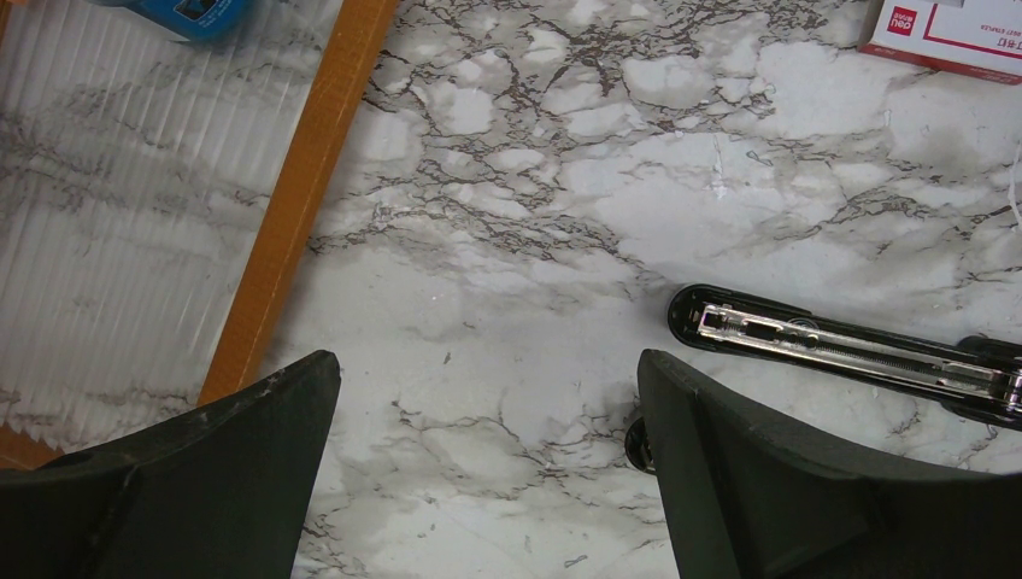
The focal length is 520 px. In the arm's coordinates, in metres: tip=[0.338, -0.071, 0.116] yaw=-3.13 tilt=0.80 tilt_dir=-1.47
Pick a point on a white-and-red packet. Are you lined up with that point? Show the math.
White-and-red packet: pixel (949, 35)
Going straight down, the gripper lands at: (516, 319)
Error right in the picture ≈ 0.178 m
Error up in the picture ≈ 0.121 m
Picture right, in the arm's axes = (cos(yaw), sin(yaw)) = (cos(-3.13), sin(-3.13)) = (-1.000, -0.012)
Picture up, in the arm's axes = (-sin(yaw), cos(yaw)) = (0.012, -1.000)
Move = error right × picture right + error up × picture up = 0.178 × (-1.000, -0.012) + 0.121 × (0.012, -1.000) = (-0.177, -0.123) m
New position = tip + move = (0.338, -0.071) + (-0.177, -0.123) = (0.161, -0.194) m
Length of the move = √((-0.177)² + (-0.123)²) = 0.216 m
Lined up (within 0.02 m)? 0.216 ≥ 0.02, so no
